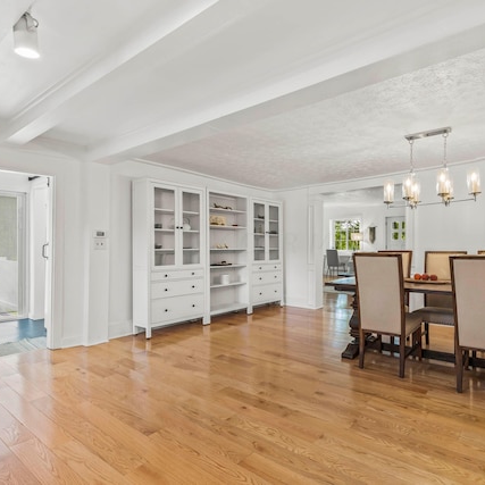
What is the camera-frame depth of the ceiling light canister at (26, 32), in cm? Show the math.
Opposite edges: (26, 11), (29, 59)
Real size across the view ≈ 23.3 cm
Apparent size = √((29 - 26)² + (59 - 11)²) = 48 px
Focal length ≈ 350 px
Distance from the camera = focal length × real size / apparent size = 350 × 23.3 / 48 = 169.9 cm
